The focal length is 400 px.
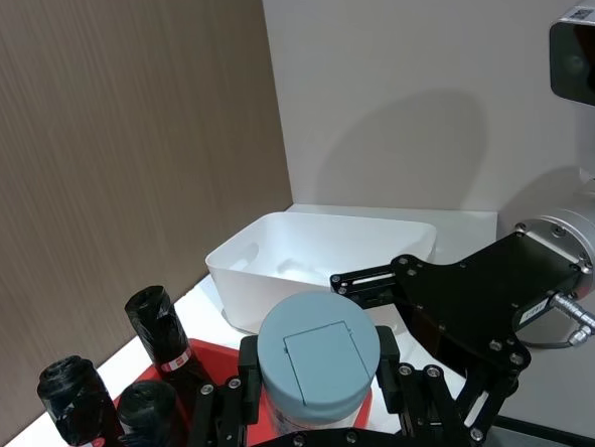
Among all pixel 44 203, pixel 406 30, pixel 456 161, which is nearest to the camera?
pixel 44 203

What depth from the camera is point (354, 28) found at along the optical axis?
81.5cm

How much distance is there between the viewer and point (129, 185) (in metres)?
0.599

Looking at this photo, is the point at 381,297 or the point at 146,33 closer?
the point at 381,297

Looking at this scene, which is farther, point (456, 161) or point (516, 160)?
point (456, 161)

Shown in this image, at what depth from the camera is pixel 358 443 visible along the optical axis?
127mm

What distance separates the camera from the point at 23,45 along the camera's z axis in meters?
0.455

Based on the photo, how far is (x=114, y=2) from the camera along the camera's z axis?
55.6 centimetres

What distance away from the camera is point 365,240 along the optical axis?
2.144ft

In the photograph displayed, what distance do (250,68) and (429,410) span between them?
32.81 inches

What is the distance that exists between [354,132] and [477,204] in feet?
1.040

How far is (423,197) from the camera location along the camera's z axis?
91.0 centimetres

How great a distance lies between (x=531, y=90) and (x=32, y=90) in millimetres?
803

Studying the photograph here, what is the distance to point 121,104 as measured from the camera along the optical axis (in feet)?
1.896

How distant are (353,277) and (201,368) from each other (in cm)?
27.7

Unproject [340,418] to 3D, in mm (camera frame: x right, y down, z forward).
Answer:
(18, 79, 161)

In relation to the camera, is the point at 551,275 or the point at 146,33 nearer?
the point at 551,275

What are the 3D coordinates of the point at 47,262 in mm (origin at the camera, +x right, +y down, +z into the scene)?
(-313, 49, 497)

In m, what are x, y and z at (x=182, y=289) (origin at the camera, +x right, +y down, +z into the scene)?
(-0.206, 0.118, 0.716)

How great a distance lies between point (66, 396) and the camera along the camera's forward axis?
310 mm

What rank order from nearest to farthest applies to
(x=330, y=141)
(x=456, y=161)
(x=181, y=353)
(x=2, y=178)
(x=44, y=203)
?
(x=181, y=353)
(x=2, y=178)
(x=44, y=203)
(x=456, y=161)
(x=330, y=141)

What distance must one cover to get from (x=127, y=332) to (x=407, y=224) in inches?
18.25

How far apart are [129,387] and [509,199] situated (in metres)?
0.809
